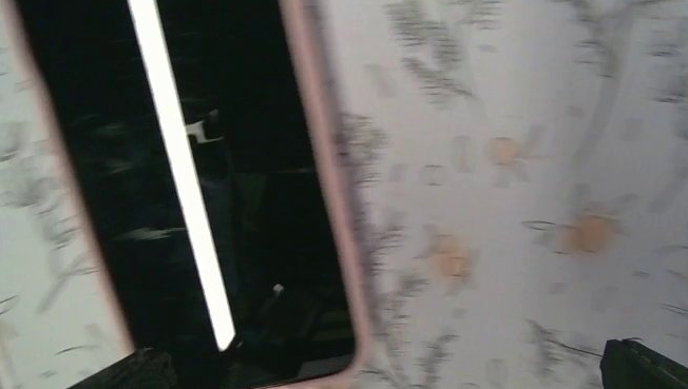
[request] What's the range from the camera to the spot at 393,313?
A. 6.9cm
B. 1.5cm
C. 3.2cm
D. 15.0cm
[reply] D
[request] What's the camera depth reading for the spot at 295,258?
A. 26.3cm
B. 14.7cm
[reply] B
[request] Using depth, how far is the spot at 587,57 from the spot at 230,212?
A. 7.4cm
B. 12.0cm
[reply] B
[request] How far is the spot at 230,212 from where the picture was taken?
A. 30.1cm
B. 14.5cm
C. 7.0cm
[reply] B
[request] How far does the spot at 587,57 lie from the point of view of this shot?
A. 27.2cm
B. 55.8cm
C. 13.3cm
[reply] C
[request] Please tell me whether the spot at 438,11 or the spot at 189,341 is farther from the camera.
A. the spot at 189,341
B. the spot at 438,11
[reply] A
